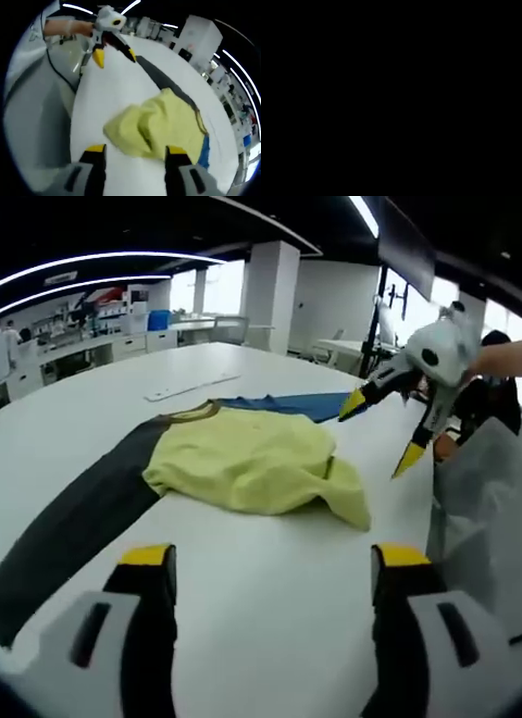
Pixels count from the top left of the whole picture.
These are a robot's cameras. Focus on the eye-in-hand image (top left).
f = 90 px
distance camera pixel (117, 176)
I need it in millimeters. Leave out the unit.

129

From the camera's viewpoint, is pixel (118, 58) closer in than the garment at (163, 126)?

No.

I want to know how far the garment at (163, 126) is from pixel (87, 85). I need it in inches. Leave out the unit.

10.4

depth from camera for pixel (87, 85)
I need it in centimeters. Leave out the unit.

24.8

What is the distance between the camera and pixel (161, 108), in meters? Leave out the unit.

0.253

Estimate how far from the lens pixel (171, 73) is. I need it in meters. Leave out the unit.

0.484

